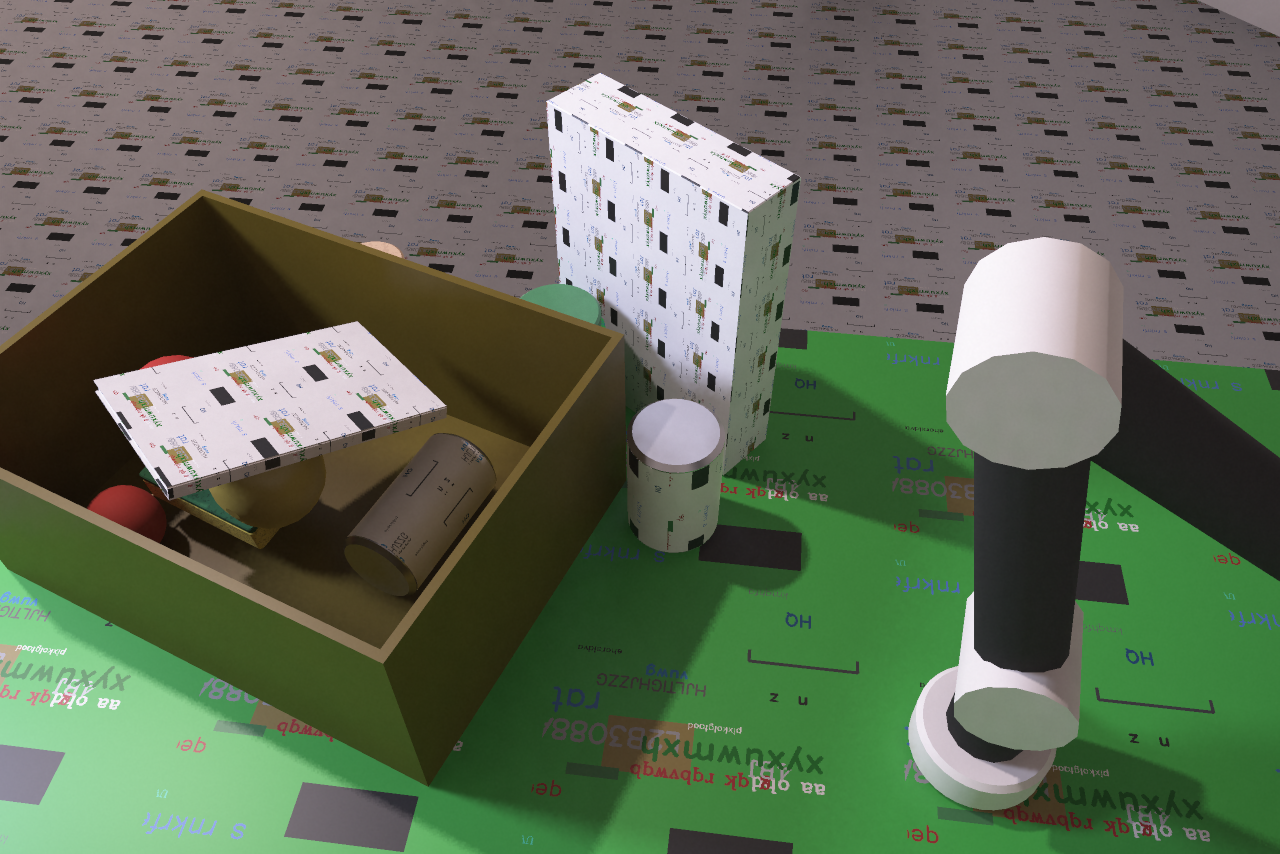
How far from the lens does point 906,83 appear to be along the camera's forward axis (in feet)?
9.848

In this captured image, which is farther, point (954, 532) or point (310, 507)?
point (954, 532)

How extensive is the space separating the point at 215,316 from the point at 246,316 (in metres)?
0.040

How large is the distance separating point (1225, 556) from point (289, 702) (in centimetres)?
72.8

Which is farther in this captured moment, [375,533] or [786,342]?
[786,342]

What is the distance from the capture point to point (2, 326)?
7.658ft

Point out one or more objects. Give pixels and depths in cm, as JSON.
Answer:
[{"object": "box", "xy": [675, 250], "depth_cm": 77.5}, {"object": "book", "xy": [264, 406], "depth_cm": 74.4}]

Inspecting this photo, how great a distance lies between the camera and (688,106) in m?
2.923

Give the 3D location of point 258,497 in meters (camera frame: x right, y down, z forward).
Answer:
(-0.267, 0.049, 0.738)

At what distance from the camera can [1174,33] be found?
3.189 metres

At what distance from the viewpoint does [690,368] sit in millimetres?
847

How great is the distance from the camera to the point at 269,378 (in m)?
0.773

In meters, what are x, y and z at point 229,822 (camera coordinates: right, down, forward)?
(-0.274, 0.264, 0.706)

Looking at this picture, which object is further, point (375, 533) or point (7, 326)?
point (7, 326)

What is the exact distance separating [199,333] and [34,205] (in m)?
2.077

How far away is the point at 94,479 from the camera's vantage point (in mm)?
882

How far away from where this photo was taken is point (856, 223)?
8.452 ft

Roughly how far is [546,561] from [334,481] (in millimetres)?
225
